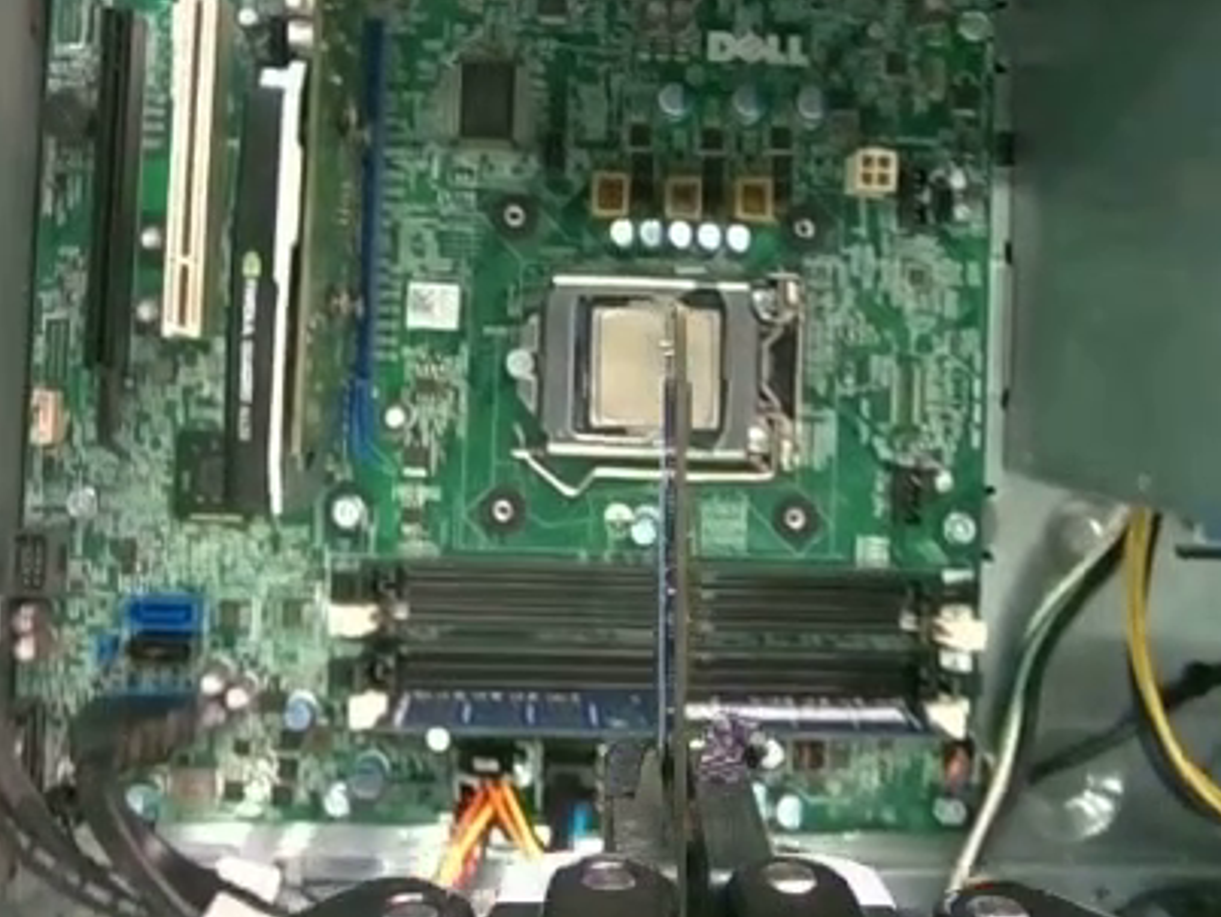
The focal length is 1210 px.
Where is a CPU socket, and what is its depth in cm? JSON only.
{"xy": [593, 390], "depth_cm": 30.5}
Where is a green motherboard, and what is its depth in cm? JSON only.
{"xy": [393, 186], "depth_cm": 30.9}
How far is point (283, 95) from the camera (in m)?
0.238
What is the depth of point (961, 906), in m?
0.110
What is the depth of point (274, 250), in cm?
23.6
